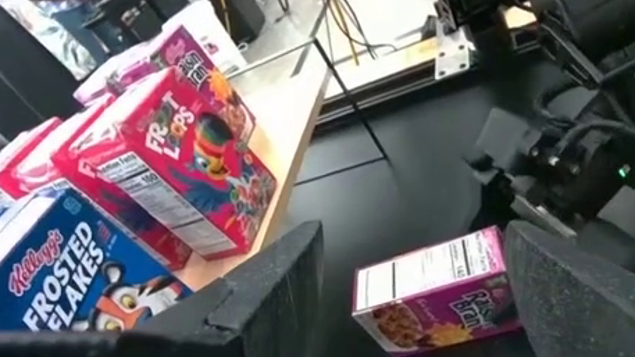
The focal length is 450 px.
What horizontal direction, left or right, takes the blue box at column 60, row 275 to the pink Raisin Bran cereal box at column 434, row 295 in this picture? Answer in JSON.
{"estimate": "right"}
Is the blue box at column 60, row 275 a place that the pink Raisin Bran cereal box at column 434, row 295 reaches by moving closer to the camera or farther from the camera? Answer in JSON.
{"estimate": "closer"}
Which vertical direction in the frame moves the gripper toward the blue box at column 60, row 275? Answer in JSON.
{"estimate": "down"}
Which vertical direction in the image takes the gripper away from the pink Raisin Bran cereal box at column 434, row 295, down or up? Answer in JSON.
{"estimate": "up"}
